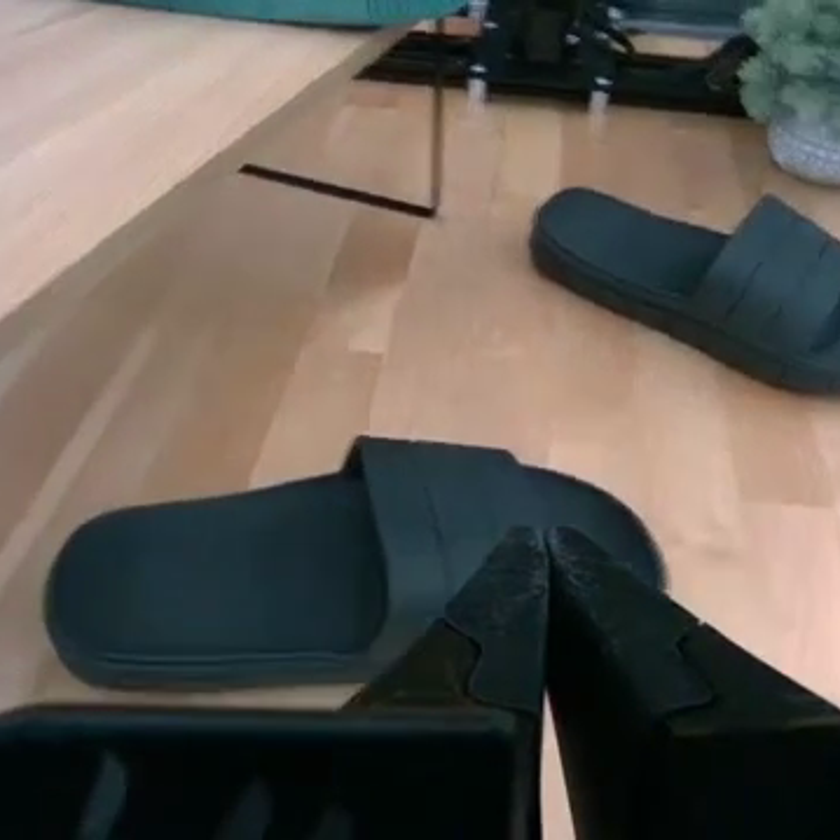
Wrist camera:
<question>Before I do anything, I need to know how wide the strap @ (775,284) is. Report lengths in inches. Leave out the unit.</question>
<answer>2.6</answer>
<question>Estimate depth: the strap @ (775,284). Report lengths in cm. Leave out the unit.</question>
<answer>40.4</answer>
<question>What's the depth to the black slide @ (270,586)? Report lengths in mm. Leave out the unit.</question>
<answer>287</answer>
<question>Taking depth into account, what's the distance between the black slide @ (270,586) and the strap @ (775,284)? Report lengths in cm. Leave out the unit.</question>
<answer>30.2</answer>
